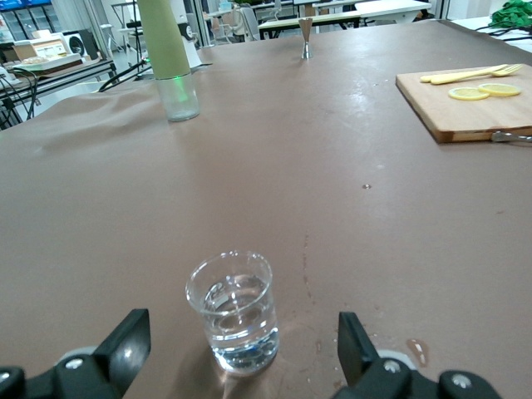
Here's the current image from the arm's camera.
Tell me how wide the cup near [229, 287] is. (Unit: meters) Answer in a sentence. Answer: The estimated width of the cup near [229, 287] is 0.042 m.
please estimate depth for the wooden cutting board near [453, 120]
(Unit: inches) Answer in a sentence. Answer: In this image, the depth of the wooden cutting board near [453, 120] is roughly 17.0 in.
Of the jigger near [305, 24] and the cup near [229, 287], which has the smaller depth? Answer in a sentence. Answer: For the jigger near [305, 24] versus the cup near [229, 287], closer to the camera is the cup.
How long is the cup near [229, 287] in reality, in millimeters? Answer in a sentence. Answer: The object referred to as the cup near [229, 287] is roughly 78 mm long.
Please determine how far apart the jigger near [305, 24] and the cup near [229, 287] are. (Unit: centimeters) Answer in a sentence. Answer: The jigger near [305, 24] and the cup near [229, 287] are 103.4 cm apart.
